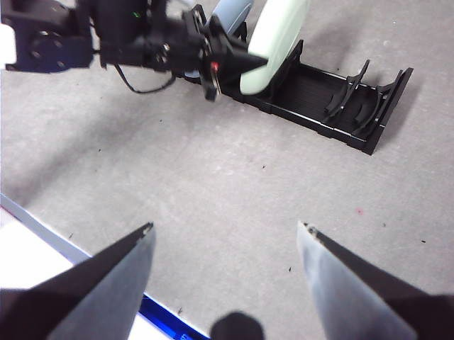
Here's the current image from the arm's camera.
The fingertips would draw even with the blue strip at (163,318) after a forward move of nine inches.
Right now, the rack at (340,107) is seventeen inches from the gripper tips.
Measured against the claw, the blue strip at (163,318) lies left.
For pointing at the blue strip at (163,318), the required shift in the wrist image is down.
